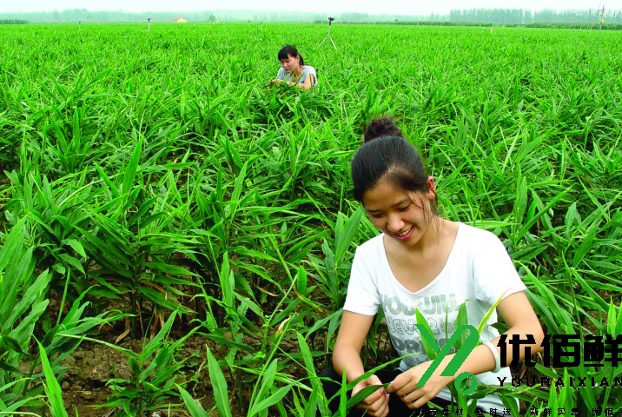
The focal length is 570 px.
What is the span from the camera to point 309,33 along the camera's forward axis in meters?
15.1

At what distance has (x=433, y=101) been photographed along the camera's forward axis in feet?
12.4

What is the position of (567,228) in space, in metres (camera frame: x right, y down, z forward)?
(0.88, 0.07, 1.98)

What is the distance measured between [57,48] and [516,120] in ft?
22.0

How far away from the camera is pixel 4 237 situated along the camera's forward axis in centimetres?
181

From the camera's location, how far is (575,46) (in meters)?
11.0

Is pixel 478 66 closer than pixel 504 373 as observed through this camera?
No

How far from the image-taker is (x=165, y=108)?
3.19 meters

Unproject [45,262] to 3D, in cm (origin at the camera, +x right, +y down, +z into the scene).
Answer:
(-80, 16, 170)

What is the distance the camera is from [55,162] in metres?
2.57

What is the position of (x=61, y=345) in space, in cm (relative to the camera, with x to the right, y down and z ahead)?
(-59, 33, 134)

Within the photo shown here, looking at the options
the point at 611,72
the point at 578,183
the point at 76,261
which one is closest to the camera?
the point at 76,261

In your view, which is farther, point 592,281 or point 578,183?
point 578,183

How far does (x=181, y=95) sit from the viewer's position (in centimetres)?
347

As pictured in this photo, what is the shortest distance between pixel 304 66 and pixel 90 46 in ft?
16.5

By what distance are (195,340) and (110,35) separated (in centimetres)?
1127

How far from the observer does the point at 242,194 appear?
235 centimetres

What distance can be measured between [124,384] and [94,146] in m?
1.65

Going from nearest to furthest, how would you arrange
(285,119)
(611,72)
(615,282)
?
(615,282) → (285,119) → (611,72)

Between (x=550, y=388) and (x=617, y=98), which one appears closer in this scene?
(x=550, y=388)

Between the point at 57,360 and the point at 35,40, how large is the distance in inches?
379

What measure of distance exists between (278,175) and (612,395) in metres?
1.58

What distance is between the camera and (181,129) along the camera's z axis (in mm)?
2947
